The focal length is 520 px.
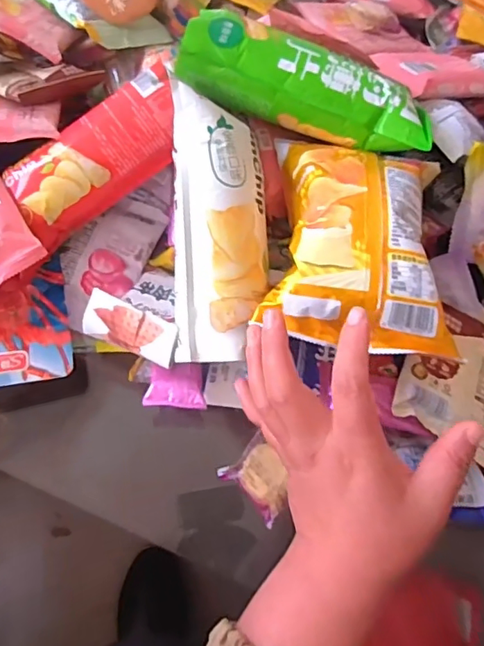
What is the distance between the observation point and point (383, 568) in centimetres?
31.6

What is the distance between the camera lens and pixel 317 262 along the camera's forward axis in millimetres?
350

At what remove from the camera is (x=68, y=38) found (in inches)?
17.43

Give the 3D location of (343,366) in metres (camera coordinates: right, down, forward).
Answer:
(0.057, 0.021, 0.305)

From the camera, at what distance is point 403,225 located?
361 millimetres

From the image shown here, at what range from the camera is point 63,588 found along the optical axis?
0.85 metres

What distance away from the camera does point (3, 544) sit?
0.84m

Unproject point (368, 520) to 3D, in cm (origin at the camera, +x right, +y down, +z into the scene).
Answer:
(7.0, 10.6, 31.5)

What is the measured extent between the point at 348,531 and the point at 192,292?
6.98 inches

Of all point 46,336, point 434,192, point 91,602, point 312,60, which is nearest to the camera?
point 312,60

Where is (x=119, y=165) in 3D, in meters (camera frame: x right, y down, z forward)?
(-0.101, -0.132, 0.409)

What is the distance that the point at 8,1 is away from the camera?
43.7 centimetres

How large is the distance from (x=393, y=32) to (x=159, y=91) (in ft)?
0.99

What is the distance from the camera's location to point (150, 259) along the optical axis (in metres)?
0.47

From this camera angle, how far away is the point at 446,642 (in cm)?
69.4

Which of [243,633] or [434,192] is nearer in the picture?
[243,633]

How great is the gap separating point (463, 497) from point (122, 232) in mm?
349

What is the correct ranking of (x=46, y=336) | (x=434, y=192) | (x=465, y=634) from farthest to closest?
(x=465, y=634) > (x=434, y=192) > (x=46, y=336)

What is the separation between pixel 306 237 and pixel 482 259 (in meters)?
0.17

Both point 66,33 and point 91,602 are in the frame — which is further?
point 91,602

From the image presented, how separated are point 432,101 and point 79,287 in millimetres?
363

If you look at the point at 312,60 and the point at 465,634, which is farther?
the point at 465,634

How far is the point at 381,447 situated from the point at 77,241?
305mm
